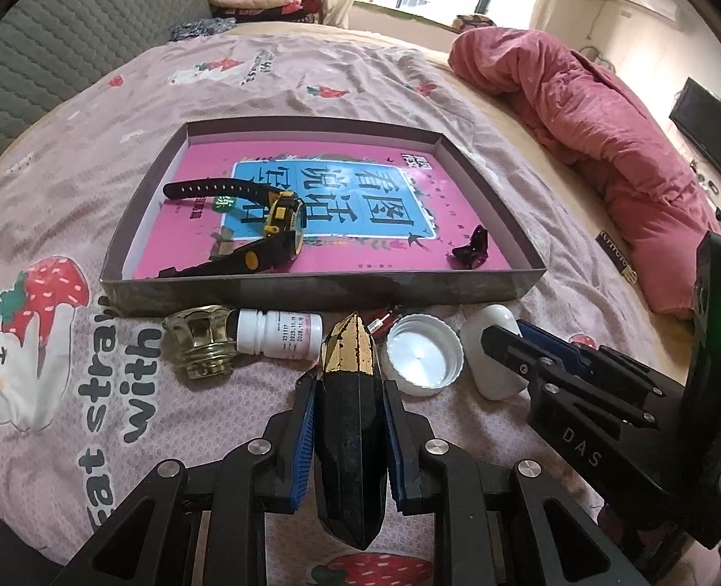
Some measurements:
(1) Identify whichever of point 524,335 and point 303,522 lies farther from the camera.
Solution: point 524,335
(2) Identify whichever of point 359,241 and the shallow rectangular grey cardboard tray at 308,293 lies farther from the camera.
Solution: point 359,241
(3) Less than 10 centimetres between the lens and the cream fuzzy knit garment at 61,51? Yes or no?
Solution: Not in this picture
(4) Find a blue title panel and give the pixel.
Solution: 405,194
